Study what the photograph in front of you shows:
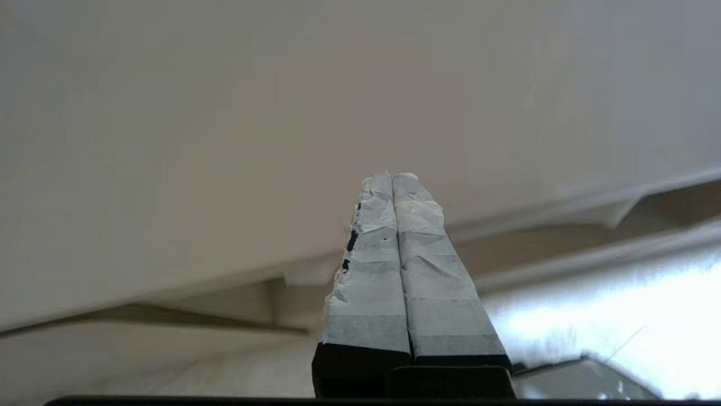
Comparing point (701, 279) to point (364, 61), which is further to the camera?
point (701, 279)

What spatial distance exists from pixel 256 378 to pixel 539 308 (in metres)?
0.701

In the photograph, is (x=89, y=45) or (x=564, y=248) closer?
(x=89, y=45)

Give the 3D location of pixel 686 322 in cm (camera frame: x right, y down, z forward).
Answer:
(74.2, 26.0, 82.6)

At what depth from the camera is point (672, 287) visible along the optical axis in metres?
0.847

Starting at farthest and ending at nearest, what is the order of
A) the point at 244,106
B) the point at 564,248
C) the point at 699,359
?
the point at 699,359
the point at 564,248
the point at 244,106

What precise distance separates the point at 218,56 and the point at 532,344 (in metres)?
0.872

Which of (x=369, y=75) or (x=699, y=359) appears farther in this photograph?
(x=699, y=359)

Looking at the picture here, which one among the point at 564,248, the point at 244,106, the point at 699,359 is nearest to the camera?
the point at 244,106

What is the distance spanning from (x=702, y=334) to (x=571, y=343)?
29.1 centimetres

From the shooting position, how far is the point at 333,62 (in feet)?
0.868

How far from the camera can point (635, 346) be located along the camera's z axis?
2.674ft

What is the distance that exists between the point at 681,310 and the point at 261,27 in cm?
105.2

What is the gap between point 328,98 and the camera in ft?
0.852

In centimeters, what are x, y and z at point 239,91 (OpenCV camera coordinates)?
(-8.8, -8.3, 26.1)

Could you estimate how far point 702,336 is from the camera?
81.7cm

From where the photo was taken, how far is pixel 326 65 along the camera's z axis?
26.4 centimetres

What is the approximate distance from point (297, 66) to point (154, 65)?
0.356ft

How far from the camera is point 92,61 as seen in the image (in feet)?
0.913

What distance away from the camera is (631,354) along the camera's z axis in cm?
81.1

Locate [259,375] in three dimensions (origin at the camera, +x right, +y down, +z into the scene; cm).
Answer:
(-24.7, 40.7, 88.9)

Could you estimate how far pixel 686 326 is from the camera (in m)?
0.823
